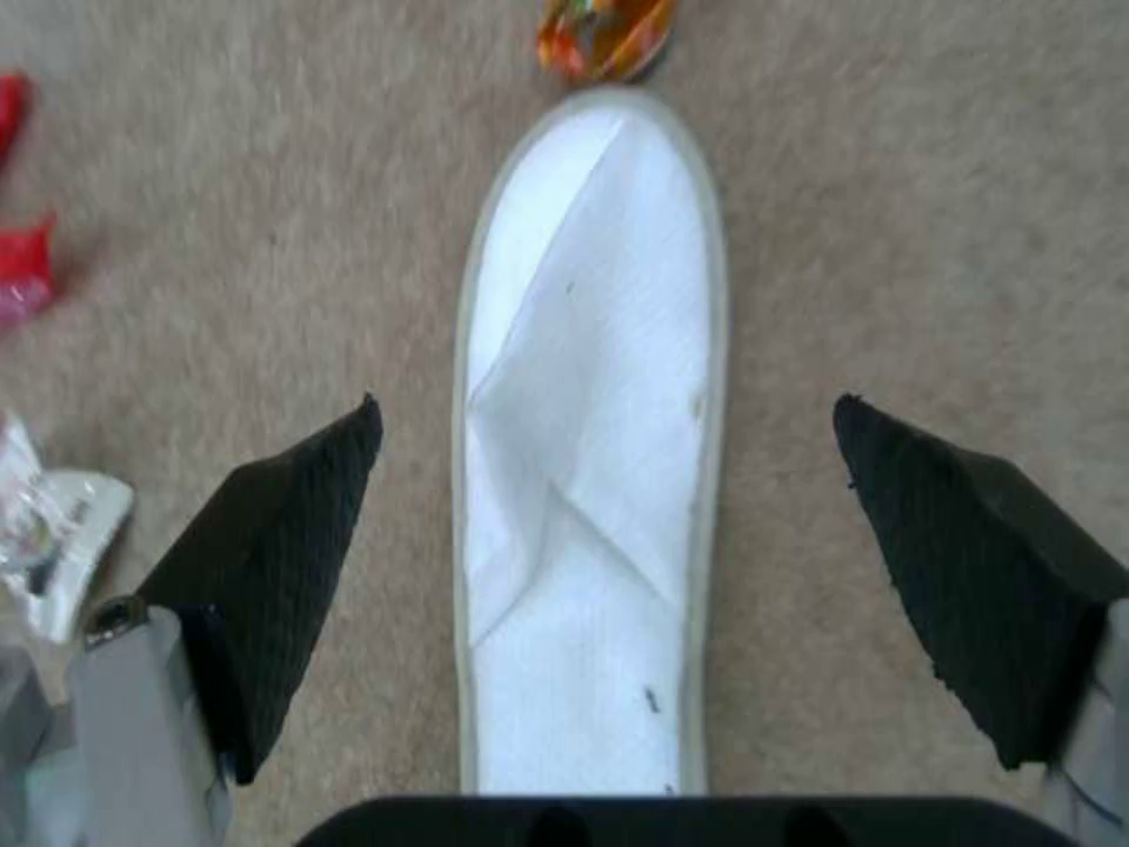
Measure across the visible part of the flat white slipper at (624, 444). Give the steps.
Actual span: about 9.6 cm
Edge pixels: (452, 437), (721, 448)
Span in the image = sqrt((721 - 452)^2 + (448 - 437)^2) = 269 px
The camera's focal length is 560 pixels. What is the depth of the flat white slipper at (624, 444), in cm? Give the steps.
Depth = focal length * actual span / span in the image = 560 * 9.6 / 269 = 20.0 cm
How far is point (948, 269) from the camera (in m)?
0.208
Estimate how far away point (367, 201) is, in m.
0.267
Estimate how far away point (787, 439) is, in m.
0.206
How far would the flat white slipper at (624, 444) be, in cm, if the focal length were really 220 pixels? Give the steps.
Depth = focal length * actual span / span in the image = 220 * 9.6 / 269 = 7.9 cm
